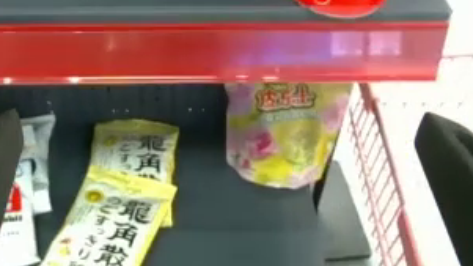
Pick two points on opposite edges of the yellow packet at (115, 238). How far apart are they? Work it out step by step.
True span ≈ 12.1 cm
Edge pixels: (67, 218), (146, 252)
Span in pixels = √((146 − 67)² + (252 − 218)²) = 86 px
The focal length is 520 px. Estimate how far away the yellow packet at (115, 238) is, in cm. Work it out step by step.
Depth = focal length × true span ÷ span in pixels = 520 × 12.1 ÷ 86 = 73.2 cm
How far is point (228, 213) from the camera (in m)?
0.744
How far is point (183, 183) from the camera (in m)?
0.776
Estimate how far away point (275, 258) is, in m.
0.697
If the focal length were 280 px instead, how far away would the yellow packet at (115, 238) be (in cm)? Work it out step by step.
Depth = focal length × true span ÷ span in pixels = 280 × 12.1 ÷ 86 = 39.4 cm
